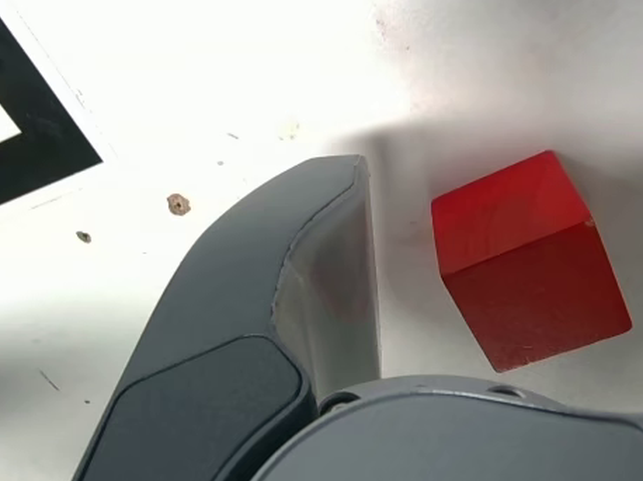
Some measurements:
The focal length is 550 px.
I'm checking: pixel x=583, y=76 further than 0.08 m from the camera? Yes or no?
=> yes
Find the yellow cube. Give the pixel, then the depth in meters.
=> not in this picture
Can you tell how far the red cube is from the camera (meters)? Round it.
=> 0.13
